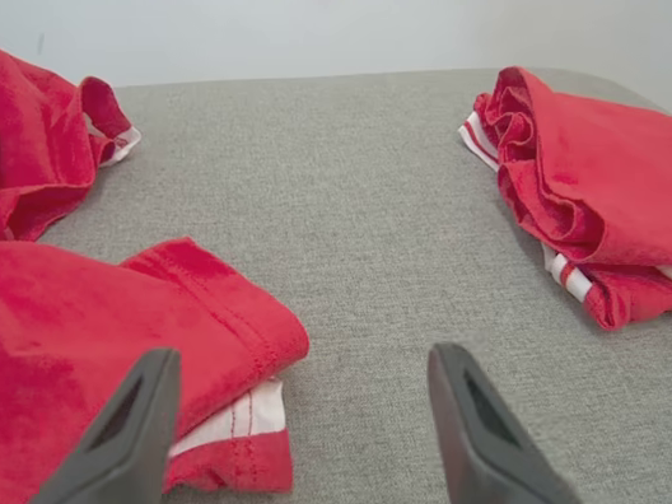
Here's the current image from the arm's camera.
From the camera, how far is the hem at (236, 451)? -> 16.8 centimetres
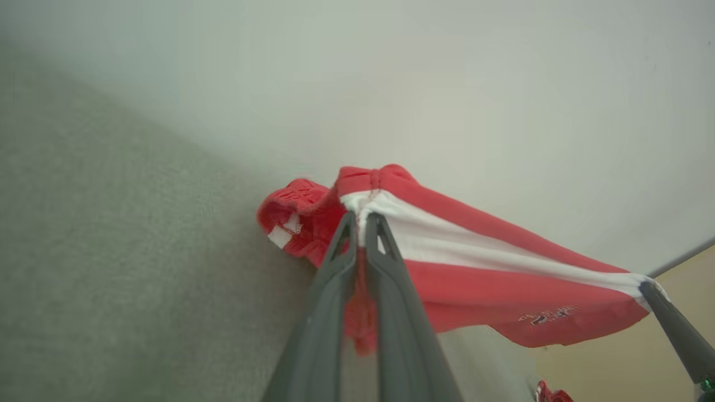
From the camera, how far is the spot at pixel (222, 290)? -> 18.0 centimetres
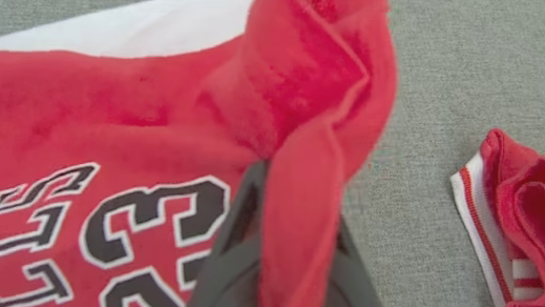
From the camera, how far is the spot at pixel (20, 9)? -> 22.0 centimetres
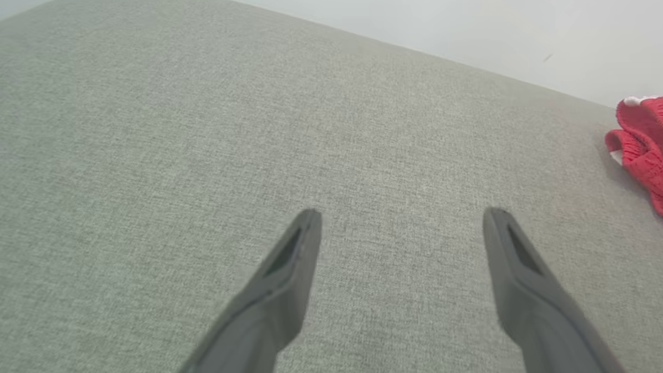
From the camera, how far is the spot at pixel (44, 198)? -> 21.8 centimetres
